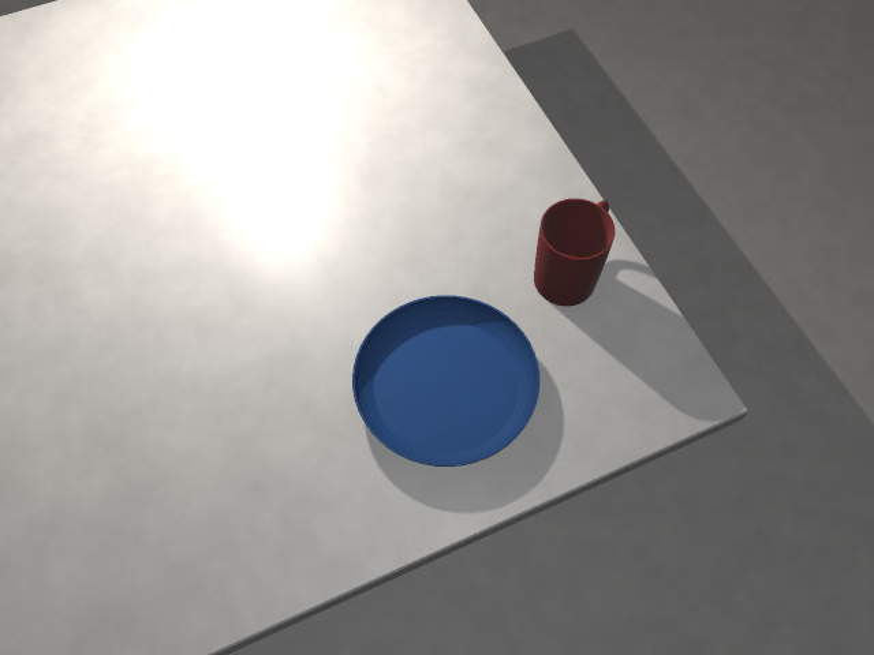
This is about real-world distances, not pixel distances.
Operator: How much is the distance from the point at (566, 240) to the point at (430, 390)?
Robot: Approximately 24 cm.
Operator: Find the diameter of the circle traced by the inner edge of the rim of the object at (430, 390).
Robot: Approximately 19 cm.
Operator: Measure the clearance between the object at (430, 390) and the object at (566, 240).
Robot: Approximately 6 cm.
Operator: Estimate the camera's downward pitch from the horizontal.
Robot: Approximately 62°.
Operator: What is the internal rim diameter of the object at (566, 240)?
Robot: Approximately 7 cm.
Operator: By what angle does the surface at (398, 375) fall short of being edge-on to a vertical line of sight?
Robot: Approximately 90°.
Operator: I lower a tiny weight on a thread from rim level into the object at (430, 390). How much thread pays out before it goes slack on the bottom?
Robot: Approximately 2 cm.
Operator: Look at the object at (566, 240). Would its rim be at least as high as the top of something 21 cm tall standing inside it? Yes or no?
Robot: No.
